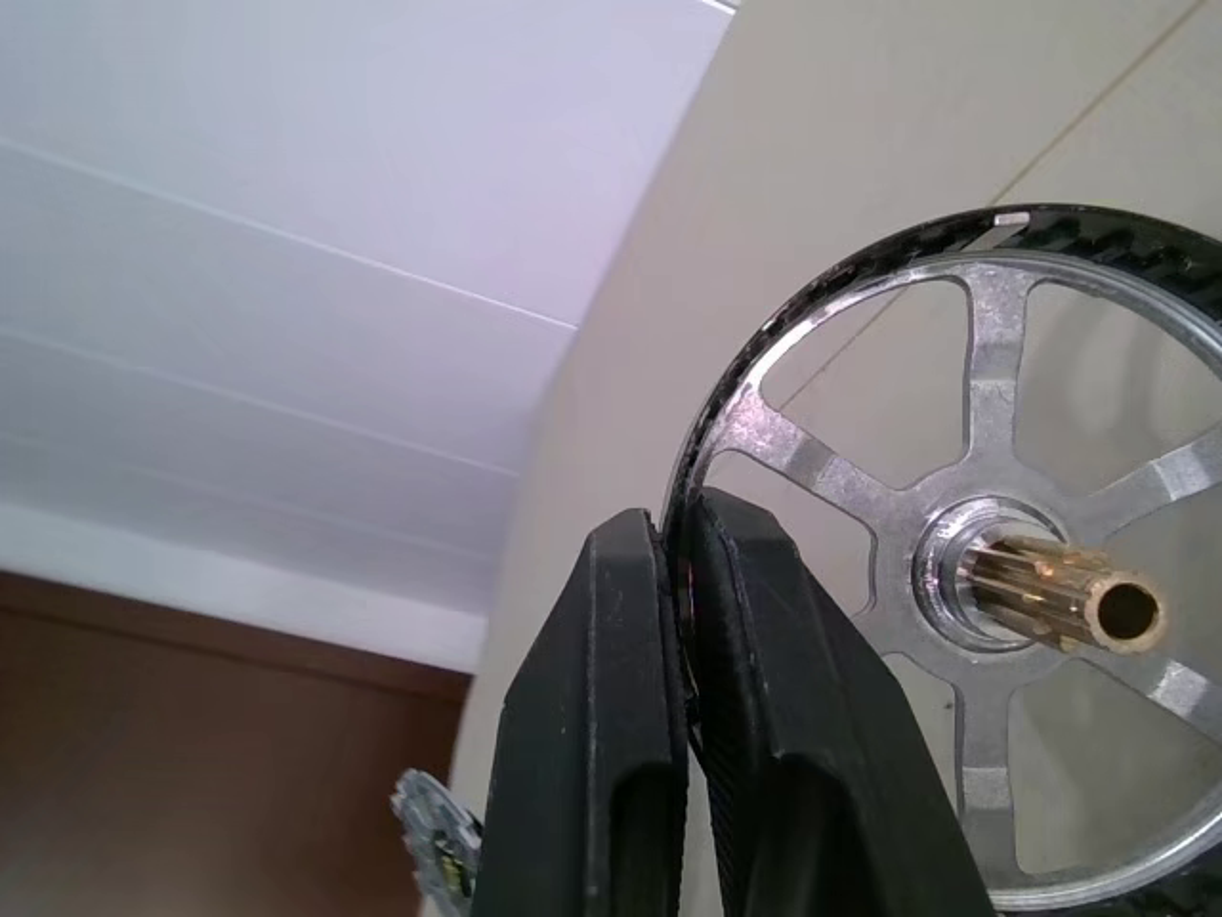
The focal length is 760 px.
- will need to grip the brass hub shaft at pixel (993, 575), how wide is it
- Around 1.1 centimetres.
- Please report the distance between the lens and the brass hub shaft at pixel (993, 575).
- Around 8.6 centimetres.
